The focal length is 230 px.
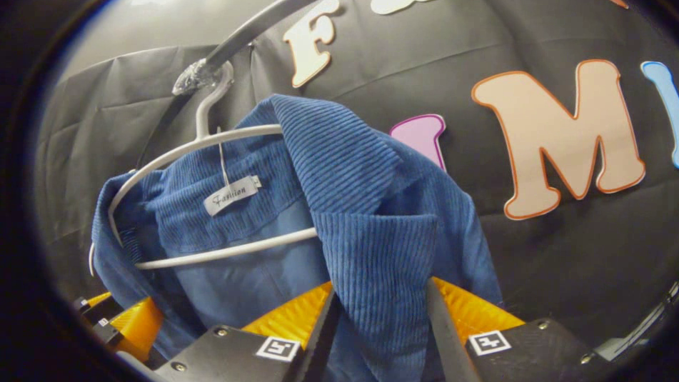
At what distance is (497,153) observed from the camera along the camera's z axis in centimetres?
32.9

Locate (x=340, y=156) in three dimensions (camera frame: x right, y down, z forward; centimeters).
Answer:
(0.1, -2.4, 14.0)

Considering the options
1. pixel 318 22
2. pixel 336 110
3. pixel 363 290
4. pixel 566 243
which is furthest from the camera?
pixel 318 22

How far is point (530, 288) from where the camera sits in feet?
1.080

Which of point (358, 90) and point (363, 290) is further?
point (358, 90)

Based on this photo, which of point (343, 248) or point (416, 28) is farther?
point (416, 28)

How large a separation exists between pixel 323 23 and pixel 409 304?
80.2 centimetres

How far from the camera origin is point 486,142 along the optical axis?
1.110 ft

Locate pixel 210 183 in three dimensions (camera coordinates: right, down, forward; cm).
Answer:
(-11.0, -0.7, 17.0)

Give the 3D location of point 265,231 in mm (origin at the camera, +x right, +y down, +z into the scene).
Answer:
(-59, 36, 172)

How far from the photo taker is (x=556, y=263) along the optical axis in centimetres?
28.7

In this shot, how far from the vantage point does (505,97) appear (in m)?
0.281

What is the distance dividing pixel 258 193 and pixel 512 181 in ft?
1.308

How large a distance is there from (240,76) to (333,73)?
1.642ft

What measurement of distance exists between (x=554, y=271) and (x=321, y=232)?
511mm

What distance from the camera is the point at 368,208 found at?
0.132 m

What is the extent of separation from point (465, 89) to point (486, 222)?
303 mm

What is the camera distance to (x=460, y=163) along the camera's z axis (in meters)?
0.383

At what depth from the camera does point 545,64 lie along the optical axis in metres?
0.222

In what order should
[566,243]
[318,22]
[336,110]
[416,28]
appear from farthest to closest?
[318,22] → [416,28] → [566,243] → [336,110]

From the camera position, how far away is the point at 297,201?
0.172m

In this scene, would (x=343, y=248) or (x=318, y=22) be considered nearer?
(x=343, y=248)

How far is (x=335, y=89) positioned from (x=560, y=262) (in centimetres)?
71.4
